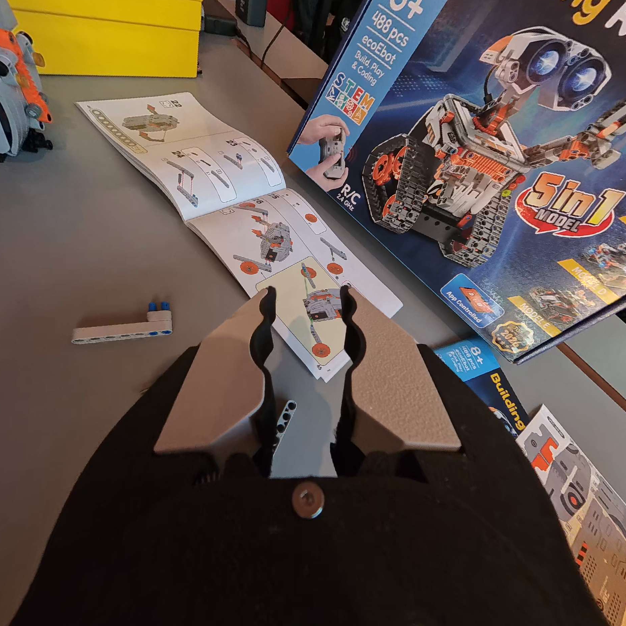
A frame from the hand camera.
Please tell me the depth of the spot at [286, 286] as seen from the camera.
0.241 meters
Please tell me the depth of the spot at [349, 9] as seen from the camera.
1.905 meters
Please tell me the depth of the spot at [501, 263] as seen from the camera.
0.233 meters
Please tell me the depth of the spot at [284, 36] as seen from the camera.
0.533 meters
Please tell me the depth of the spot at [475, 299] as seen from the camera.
0.251 meters
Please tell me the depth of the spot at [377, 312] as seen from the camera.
0.111 meters
